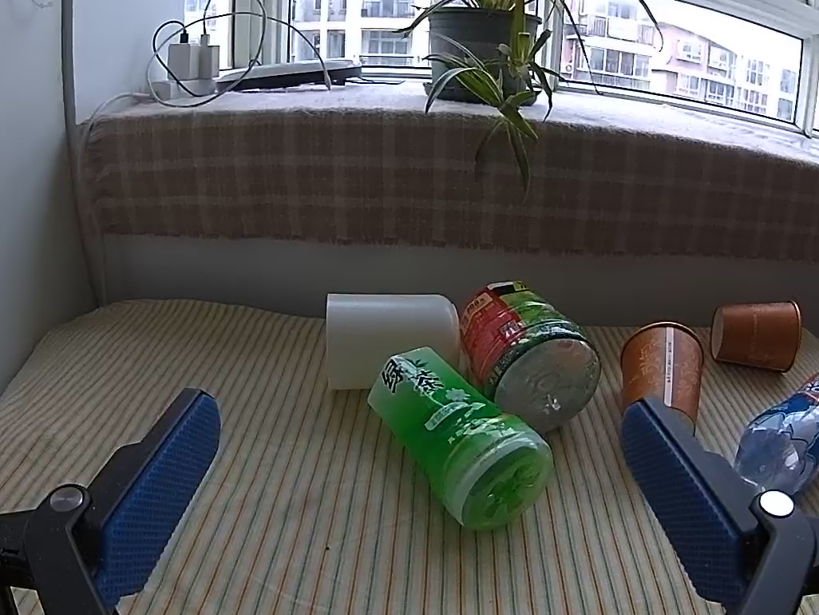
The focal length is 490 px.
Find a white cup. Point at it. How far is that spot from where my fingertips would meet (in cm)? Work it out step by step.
Where the fingertips would meet: at (415, 389), depth ≈ 13.1 cm
White cup: at (385, 337), depth ≈ 34.0 cm
Ahead = object depth - fingertip depth = 34.0 - 13.1 = 20.9 cm
Right of the fingertips ≈ -2.1 cm
Down from the fingertips ≈ 1.8 cm
Total distance = √(ahead² + right² + down²) = √(20.9² + (-2.1)² + 1.8²) = 21.1 cm
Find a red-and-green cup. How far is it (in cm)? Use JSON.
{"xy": [530, 353], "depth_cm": 29.9}
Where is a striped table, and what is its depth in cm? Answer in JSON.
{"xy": [294, 553], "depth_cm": 23.0}
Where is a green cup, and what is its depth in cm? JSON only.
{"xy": [462, 441], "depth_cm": 24.3}
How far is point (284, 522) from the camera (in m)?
0.249
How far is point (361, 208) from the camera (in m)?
0.474
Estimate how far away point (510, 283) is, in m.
0.377
